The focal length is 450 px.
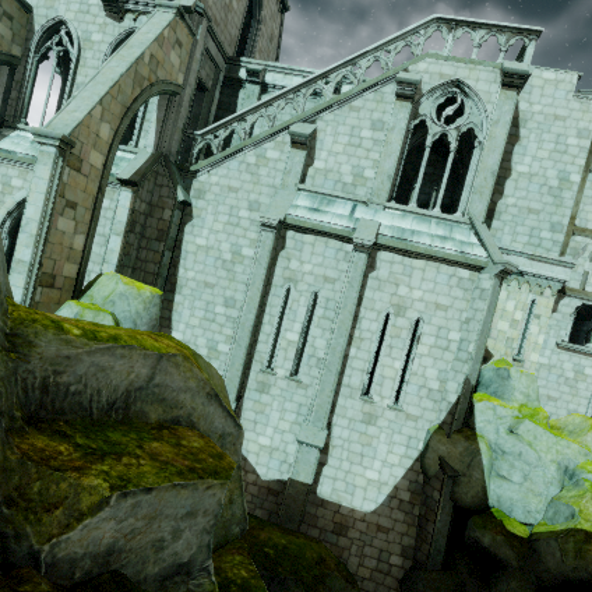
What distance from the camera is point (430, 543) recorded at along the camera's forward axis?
42.7 feet

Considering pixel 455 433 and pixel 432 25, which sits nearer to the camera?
pixel 455 433

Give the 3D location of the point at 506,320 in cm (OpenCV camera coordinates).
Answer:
(795, 97, 1690)

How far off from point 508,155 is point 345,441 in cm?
1259

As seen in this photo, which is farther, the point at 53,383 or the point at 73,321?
the point at 73,321

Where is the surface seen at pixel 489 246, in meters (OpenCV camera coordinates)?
(5.98, -1.49, 13.98)

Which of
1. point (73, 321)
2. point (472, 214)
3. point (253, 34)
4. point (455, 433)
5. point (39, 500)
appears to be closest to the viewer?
point (39, 500)

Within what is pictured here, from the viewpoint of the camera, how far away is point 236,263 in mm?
16619

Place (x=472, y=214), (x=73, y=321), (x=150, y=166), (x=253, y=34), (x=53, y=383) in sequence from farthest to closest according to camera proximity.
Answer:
(x=253, y=34), (x=150, y=166), (x=472, y=214), (x=73, y=321), (x=53, y=383)

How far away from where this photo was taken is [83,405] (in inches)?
237

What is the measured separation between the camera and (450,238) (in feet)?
47.6

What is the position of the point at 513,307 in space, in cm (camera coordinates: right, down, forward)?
(819, 50, 1689)

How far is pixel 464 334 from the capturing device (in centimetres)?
1396

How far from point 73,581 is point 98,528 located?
1.73 feet

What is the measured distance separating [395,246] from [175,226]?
809 cm

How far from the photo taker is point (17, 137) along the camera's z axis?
17.4 m

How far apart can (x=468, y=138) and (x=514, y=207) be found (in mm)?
3224

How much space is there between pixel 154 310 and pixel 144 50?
7.94m

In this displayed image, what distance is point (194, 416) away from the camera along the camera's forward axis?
7.29 metres

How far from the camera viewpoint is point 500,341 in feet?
55.4

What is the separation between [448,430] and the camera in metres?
13.5

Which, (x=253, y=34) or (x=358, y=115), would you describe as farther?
(x=253, y=34)

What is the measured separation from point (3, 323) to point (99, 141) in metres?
9.19
